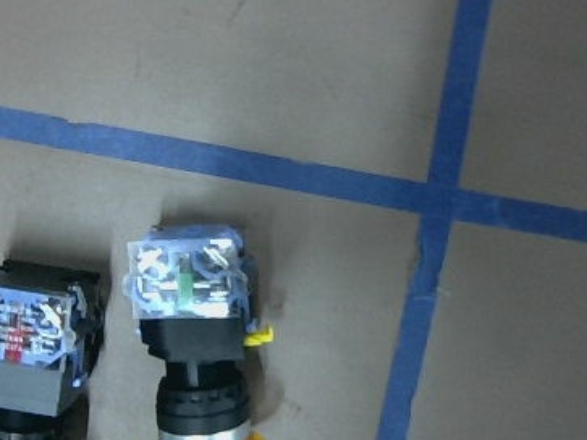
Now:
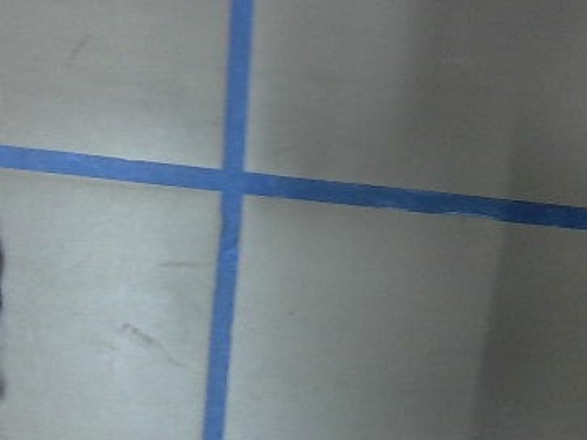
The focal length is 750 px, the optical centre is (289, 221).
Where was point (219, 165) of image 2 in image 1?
[423, 178]
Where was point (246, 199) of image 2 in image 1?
[455, 227]
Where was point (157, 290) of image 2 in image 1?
[318, 342]
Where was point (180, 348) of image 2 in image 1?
[340, 423]
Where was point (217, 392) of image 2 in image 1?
out of view
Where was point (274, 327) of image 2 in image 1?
[473, 406]
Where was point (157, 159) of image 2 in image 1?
[337, 163]
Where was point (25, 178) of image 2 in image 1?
[152, 177]
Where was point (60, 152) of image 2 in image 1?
[204, 145]
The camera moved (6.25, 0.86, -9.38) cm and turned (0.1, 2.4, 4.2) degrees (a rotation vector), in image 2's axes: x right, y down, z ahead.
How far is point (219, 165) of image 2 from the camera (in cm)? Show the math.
Match in image 1: (423, 178)
Lens distortion: small
With the camera's turn undone = (423, 178) rotated by (-0.1, -2.4, -4.2) degrees = (387, 171)
Shift in x = 387 − 219 = 168 px
Pixels from centre = 387 − 289 = 98 px
Depth = (focal length × move right − pixels from centre × move ahead) / shift = (750 × 6.25 − 98 × (-9.38)) / 168 = (4687.5 − (-919.24)) / 168 = 5606.74 / 168 = 33.4 cm
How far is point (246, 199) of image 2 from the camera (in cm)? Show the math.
Match in image 1: (455, 227)
Lens distortion: small
With the camera's turn undone = (455, 227) rotated by (-0.1, -2.4, -4.2) degrees = (422, 217)
Shift in x = 422 − 246 = 176 px
Pixels from centre = 422 − 289 = 133 px
Depth = (focal length × move right − pixels from centre × move ahead) / shift = (750 × 6.25 − 133 × (-9.38)) / 176 = (4687.5 − (-1247.54)) / 176 = 5935.04 / 176 = 33.7 cm
